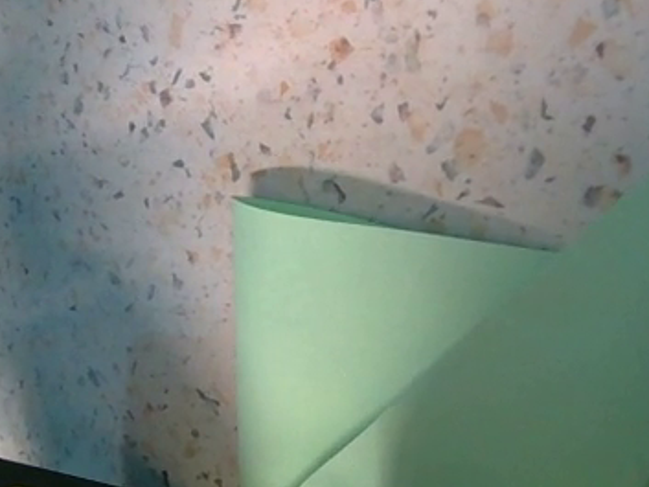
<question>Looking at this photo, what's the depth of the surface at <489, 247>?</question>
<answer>about 0.086 m</answer>
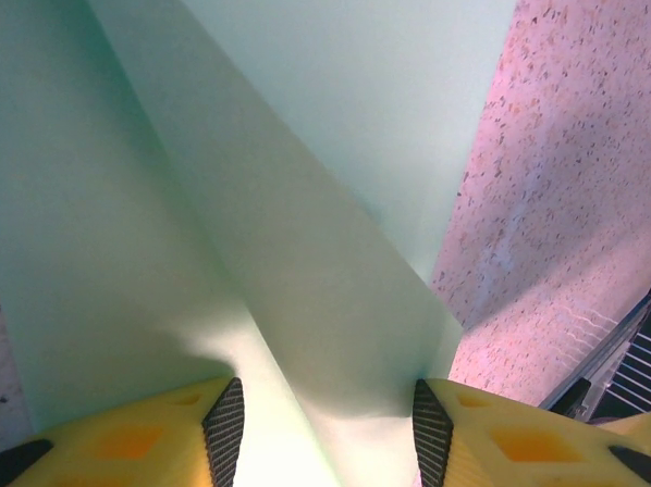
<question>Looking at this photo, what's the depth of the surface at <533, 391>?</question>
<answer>about 0.309 m</answer>
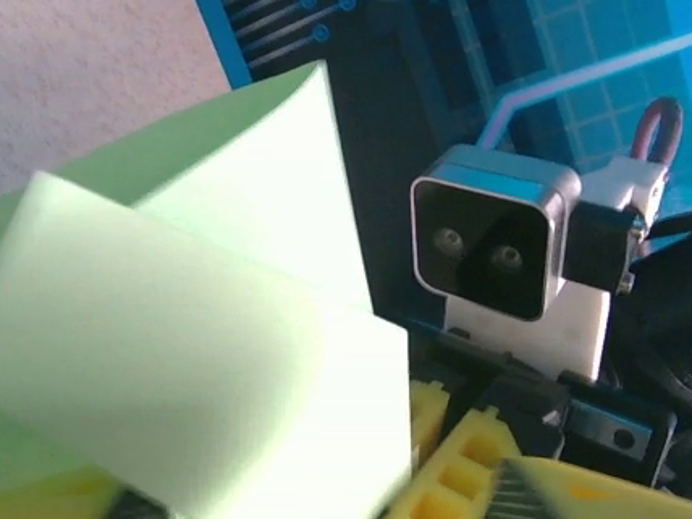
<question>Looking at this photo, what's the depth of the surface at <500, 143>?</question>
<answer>about 0.665 m</answer>
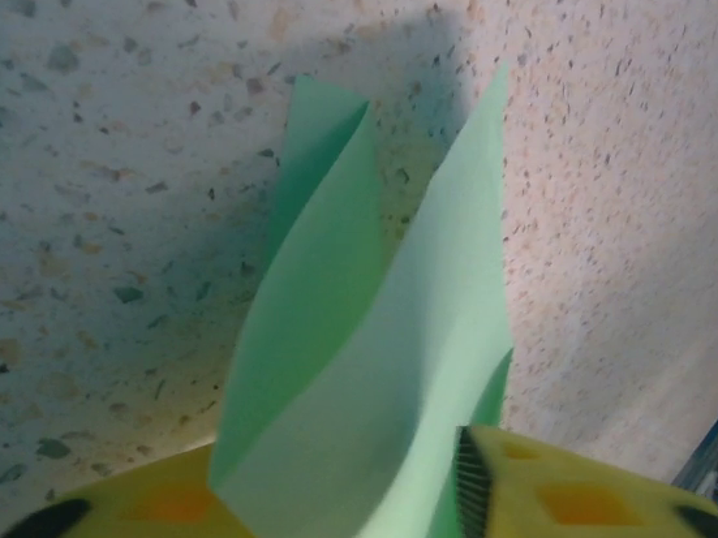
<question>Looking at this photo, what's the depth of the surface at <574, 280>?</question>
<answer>about 0.194 m</answer>
